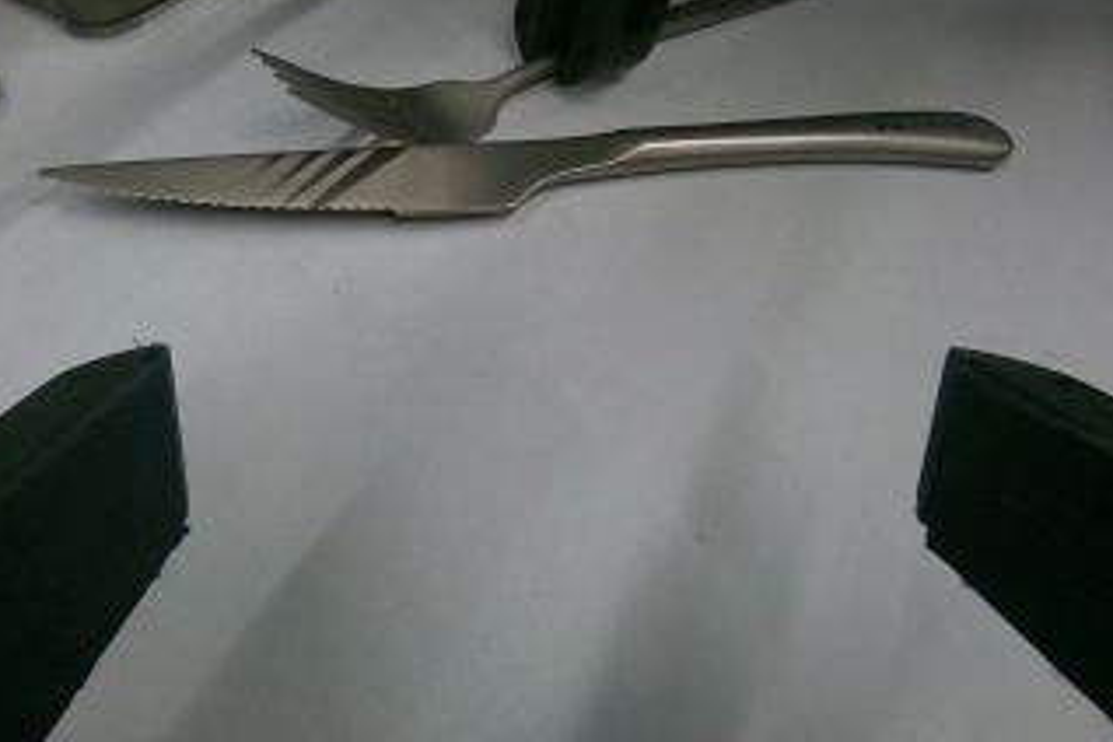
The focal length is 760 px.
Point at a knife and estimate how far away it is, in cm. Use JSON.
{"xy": [453, 180], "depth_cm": 17.1}
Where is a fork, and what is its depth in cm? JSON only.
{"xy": [435, 113], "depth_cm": 18.7}
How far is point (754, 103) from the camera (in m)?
0.21
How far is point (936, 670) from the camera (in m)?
0.12
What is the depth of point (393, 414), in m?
0.14
